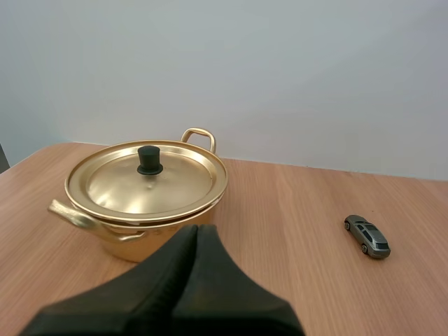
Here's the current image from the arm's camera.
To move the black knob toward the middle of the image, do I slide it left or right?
Right
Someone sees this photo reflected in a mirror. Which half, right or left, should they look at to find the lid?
Right
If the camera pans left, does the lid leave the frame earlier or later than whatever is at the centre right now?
Later
